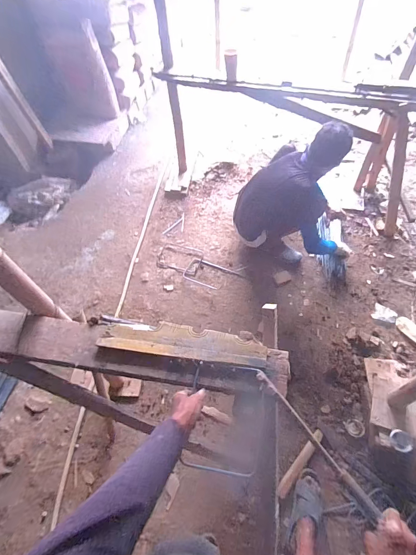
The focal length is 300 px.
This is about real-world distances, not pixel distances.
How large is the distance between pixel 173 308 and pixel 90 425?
2.270 feet

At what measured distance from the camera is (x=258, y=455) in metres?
1.413

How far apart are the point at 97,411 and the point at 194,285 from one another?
81.6cm

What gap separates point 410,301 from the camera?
170.4 cm

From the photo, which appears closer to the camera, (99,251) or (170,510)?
(170,510)

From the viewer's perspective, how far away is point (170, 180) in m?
2.414

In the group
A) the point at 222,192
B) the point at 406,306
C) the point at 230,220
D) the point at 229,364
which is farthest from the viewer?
the point at 222,192

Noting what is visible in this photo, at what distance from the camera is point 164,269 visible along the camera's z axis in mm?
1986

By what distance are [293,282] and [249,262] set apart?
11.89 inches

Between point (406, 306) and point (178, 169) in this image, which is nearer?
point (406, 306)

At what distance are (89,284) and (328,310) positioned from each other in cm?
149.9

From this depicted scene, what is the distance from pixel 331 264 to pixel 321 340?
506 millimetres

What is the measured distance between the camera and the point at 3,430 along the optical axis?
5.622ft

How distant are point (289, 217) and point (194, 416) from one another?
1461 mm

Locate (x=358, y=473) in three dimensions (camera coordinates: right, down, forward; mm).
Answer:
(658, 843, 1289)

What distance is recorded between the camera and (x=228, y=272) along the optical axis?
74.50 inches

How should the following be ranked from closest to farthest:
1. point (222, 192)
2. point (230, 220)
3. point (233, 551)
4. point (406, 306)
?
point (233, 551)
point (406, 306)
point (230, 220)
point (222, 192)

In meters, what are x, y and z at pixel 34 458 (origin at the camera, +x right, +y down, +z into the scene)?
(-0.811, 0.852, 1.580)

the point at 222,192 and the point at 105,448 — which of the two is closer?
the point at 105,448

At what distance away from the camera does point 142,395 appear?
1607 millimetres

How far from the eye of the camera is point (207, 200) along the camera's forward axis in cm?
230.3

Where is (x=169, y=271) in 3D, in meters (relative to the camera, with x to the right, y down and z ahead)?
(-0.238, -0.045, 1.975)

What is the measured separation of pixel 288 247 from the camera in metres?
1.893
